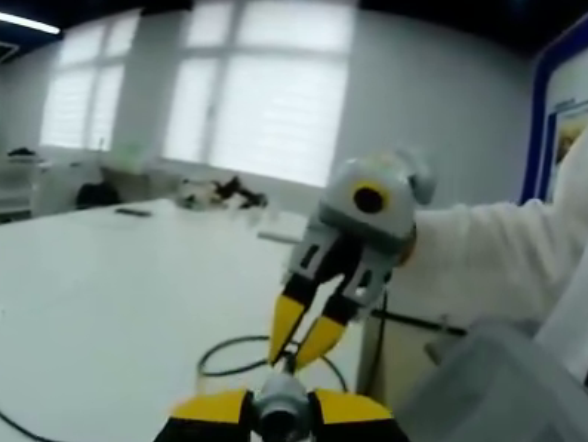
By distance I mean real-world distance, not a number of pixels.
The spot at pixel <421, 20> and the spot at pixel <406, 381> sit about 279.2 cm from each other.
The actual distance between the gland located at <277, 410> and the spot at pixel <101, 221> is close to 121.7 cm.
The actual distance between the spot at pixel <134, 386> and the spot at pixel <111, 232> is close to 77.5 cm.
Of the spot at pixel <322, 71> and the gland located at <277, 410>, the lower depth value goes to the gland located at <277, 410>.
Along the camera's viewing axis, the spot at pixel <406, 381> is 177.3 cm out.
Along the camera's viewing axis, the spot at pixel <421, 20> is 210.5 cm out.
